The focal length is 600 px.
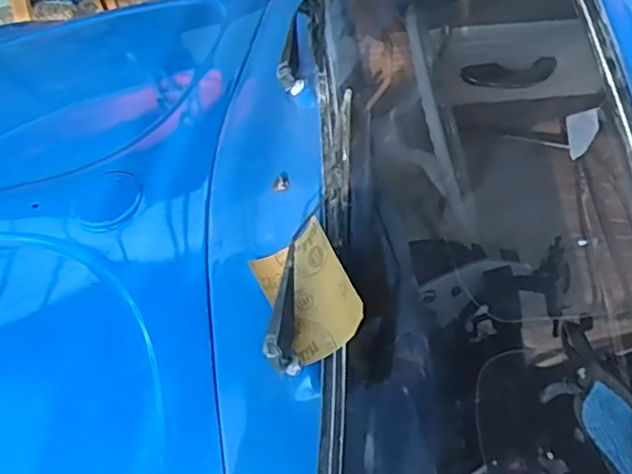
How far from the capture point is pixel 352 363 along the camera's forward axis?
0.620 metres

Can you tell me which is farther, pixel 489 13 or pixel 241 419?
pixel 489 13

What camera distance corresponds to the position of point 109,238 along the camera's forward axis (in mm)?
865

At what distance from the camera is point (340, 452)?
1.877 feet

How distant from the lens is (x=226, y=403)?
0.619m

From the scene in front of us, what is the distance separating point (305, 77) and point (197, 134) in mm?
316

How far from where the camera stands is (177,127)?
104.5cm

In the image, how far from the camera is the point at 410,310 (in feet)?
3.839

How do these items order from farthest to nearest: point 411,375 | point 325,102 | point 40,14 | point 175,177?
point 40,14 → point 411,375 → point 175,177 → point 325,102

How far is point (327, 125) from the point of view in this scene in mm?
777

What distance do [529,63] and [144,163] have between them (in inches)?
32.25

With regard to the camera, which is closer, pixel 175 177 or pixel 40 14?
pixel 175 177

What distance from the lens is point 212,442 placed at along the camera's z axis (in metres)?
0.606

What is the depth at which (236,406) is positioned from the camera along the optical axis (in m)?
0.616

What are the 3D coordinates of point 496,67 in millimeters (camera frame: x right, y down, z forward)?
(389, -365, 1286)

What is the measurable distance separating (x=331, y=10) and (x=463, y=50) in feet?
1.567

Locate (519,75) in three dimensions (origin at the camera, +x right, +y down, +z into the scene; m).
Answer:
(0.442, -0.350, 1.298)

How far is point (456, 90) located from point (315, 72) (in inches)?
24.30

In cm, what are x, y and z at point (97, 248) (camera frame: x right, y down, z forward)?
(-30.2, 1.6, 82.7)

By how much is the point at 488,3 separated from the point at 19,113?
128.2 centimetres

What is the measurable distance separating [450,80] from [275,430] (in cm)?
96.1

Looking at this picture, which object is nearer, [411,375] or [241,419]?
[241,419]

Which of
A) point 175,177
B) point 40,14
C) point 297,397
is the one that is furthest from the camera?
point 40,14
